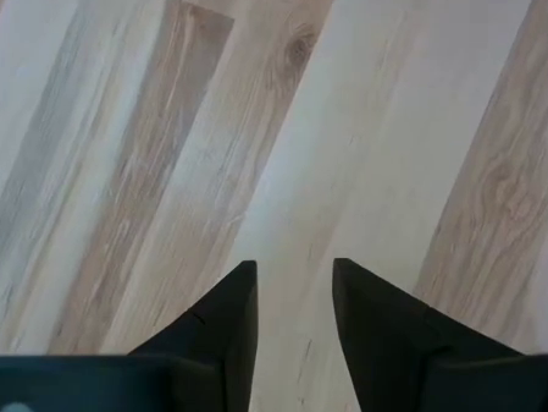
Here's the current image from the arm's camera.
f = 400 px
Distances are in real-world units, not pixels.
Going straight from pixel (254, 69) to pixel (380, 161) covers 3.1 inches.
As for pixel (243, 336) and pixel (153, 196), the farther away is pixel (153, 196).
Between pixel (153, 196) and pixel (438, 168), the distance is 5.7 inches.
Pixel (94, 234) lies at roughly 8.2 inches from the camera.
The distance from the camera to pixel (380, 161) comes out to 7.7 inches.
